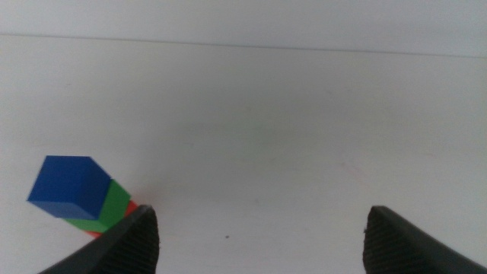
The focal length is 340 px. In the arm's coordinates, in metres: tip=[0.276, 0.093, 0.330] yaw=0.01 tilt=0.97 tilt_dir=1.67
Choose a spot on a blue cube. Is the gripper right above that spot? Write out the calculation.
Blue cube: at (70, 187)
Spot straight below the gripper: below the picture
Gap right in the picture ≈ -0.198 m
Gap up in the picture ≈ 0.109 m
Picture right, in the arm's axes = (cos(yaw), sin(yaw)) = (cos(0.01), sin(0.01)) = (1.000, 0.010)
Picture up, in the arm's axes = (-sin(yaw), cos(yaw)) = (-0.010, 1.000)
Move = gap right × picture right + gap up × picture up = -0.198 × (1.000, 0.010) + 0.109 × (-0.010, 1.000) = (-0.199, 0.107) m
New position = tip + move = (0.276, 0.093) + (-0.199, 0.107) = (0.077, 0.200) m
Distance to move = √((-0.199)² + 0.107²) = 0.226 m
Lined up (within 0.02 m)? 0.226 ≥ 0.02, so no
